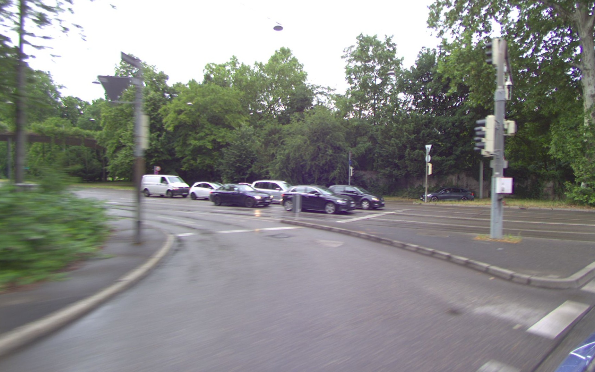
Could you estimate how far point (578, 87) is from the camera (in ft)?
75.8

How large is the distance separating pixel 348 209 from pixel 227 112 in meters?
35.5

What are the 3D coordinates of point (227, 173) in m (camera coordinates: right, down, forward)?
(-8.73, -1.51, 43.32)

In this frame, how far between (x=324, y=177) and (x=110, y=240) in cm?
2805

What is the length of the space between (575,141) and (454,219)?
561 inches

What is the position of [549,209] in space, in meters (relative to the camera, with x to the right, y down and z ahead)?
(15.87, 1.43, 21.35)

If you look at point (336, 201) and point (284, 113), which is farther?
point (284, 113)

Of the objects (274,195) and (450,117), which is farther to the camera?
(450,117)

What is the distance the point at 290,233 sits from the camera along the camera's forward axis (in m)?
11.1

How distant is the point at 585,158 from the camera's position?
2216cm

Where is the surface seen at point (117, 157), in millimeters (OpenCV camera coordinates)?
(-25722, -3871, 49651)

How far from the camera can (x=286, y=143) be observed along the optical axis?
38.9 m

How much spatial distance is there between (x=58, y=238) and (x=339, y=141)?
3027 cm

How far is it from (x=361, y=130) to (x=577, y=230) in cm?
2689

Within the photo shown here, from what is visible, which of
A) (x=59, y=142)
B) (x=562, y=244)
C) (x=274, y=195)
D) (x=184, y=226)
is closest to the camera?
(x=562, y=244)

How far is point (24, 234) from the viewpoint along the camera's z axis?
5587 millimetres

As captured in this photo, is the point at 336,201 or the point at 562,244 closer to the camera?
the point at 562,244

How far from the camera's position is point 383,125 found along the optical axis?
38.5m

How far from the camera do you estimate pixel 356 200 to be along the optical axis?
20998mm

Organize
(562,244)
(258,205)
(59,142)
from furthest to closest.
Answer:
1. (59,142)
2. (258,205)
3. (562,244)

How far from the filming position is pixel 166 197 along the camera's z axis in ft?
95.4

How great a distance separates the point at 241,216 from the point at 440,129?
26.0 metres

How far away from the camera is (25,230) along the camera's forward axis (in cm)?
551
